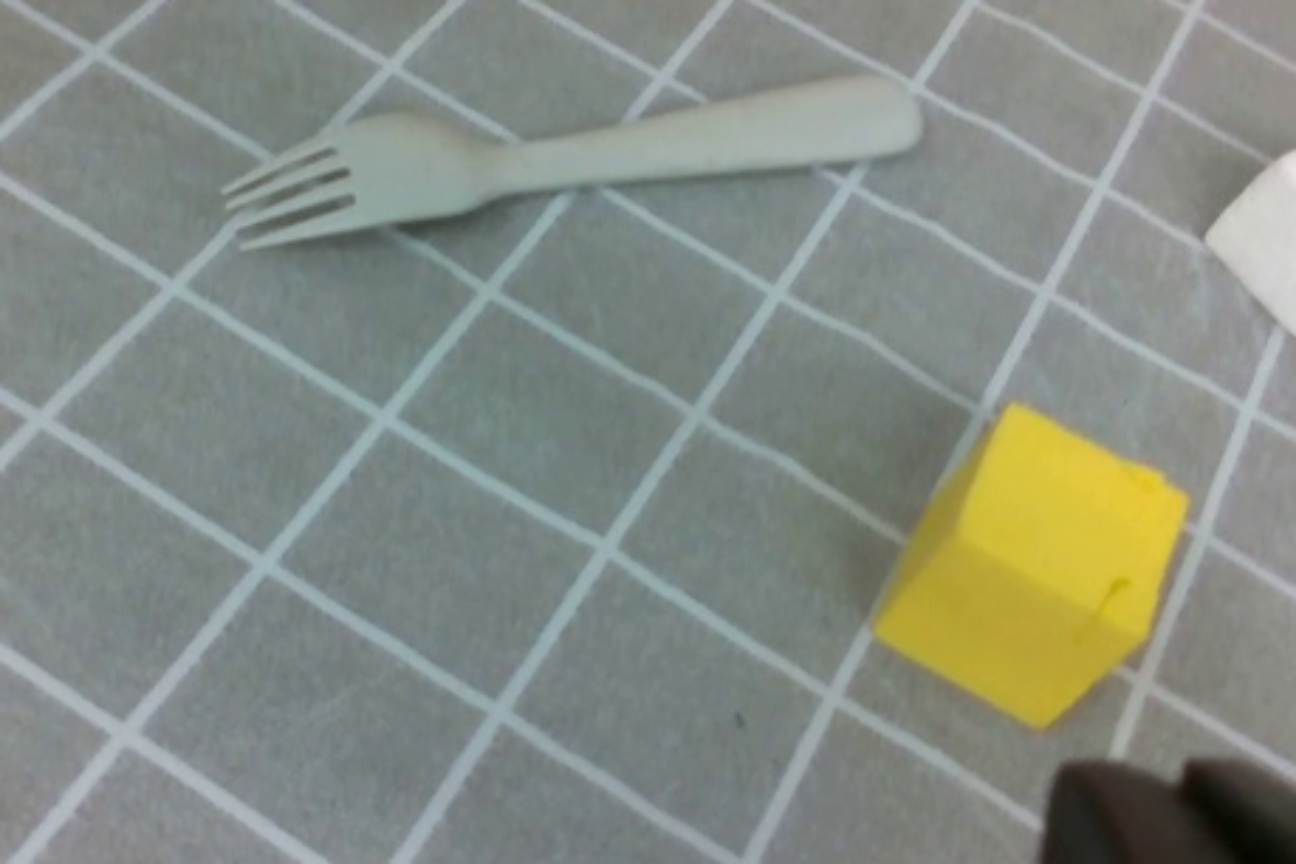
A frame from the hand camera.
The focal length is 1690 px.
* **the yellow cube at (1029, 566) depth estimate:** 28.4 centimeters.
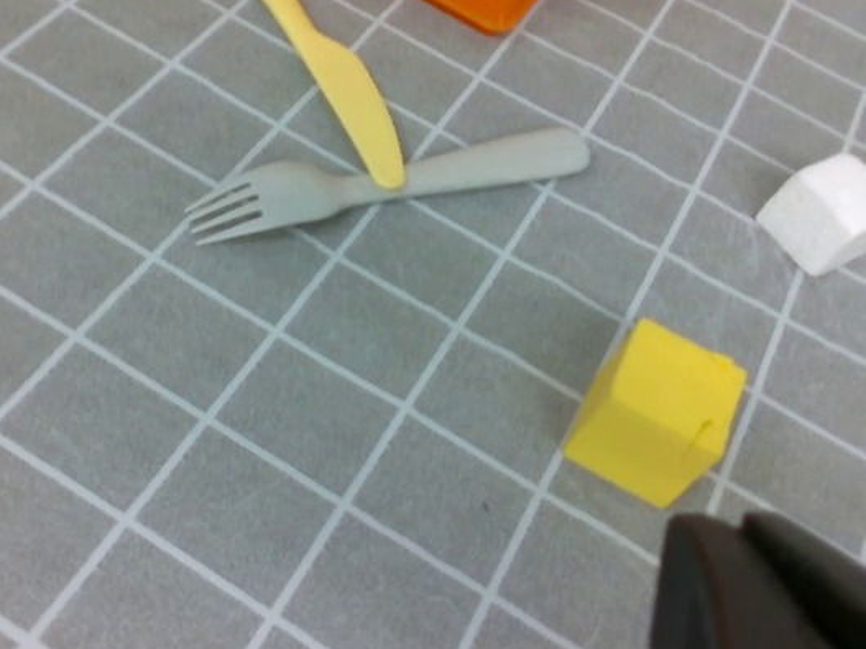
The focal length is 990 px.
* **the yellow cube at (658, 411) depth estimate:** 28.3 centimeters.
